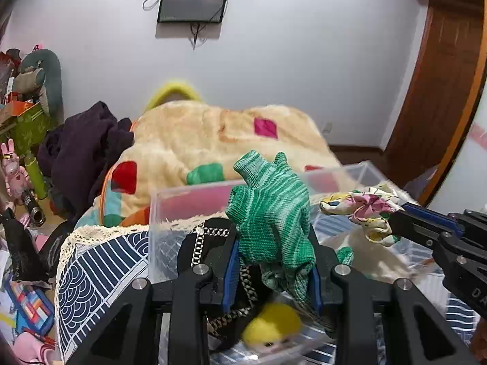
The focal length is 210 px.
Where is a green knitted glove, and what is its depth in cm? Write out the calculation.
Pixel: (272, 216)
Edges: (240, 237), (310, 230)
Size in pixels = √((310 − 240)² + (237 − 230)²) = 70 px
Actual size ≈ 3.5 cm
Distance = focal length × actual size / size in pixels = 210 × 3.5 / 70 = 10.5 cm
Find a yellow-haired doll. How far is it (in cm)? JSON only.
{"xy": [272, 328], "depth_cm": 12.0}
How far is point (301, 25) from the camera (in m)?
1.175
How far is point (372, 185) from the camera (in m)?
0.245
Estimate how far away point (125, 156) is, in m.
0.457
